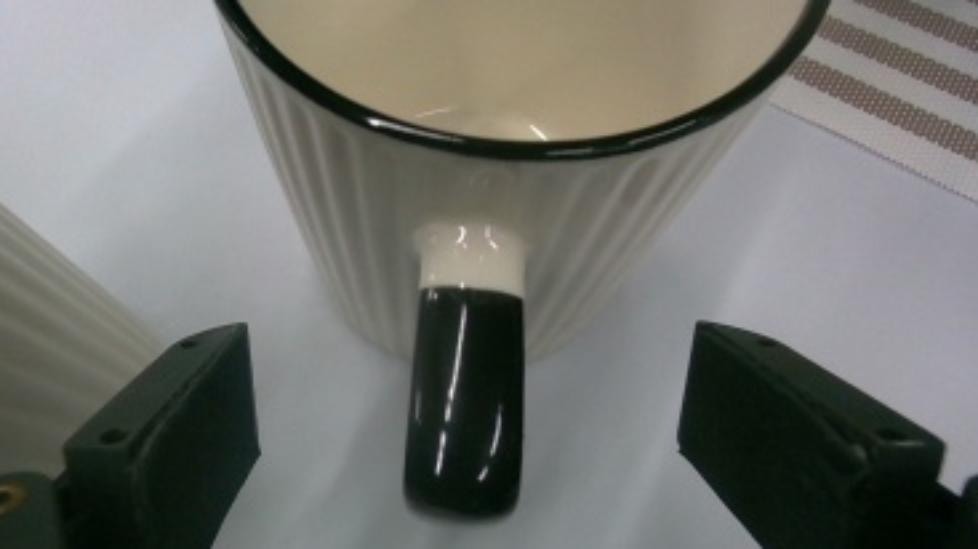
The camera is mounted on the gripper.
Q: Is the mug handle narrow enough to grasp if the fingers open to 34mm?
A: yes
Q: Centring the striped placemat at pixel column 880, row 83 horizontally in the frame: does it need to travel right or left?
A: left
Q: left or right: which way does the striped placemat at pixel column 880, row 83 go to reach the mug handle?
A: left
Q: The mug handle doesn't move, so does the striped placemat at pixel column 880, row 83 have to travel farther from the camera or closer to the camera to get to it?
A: closer
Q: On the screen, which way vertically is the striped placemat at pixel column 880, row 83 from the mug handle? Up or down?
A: up
